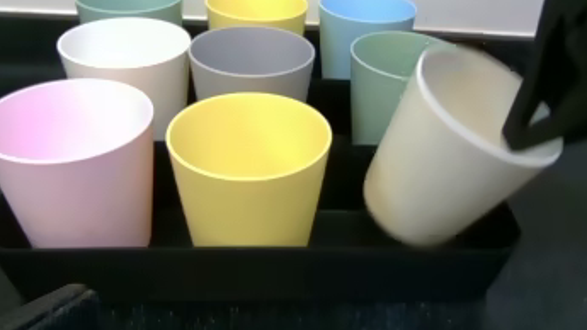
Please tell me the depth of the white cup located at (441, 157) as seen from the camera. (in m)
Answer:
Around 0.254 meters
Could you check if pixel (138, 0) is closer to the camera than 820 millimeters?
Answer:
Yes
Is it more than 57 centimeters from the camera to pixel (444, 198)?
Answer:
No
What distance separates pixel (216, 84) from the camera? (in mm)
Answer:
Around 335 millimeters
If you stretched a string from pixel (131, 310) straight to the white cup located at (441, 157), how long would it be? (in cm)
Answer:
Around 17.4 centimeters
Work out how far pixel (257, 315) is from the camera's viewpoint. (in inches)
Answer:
Around 11.3 inches
